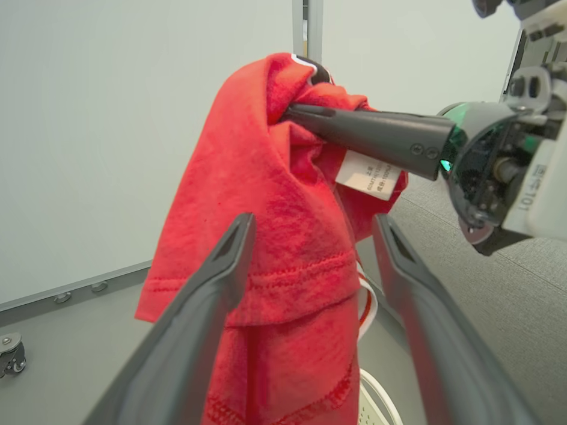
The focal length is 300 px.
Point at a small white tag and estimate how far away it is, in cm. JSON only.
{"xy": [367, 175], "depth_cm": 13.7}
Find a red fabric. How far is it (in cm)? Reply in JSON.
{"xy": [263, 167], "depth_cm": 11.5}
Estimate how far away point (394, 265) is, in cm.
8.6
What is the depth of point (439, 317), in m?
0.07
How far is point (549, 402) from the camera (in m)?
0.38
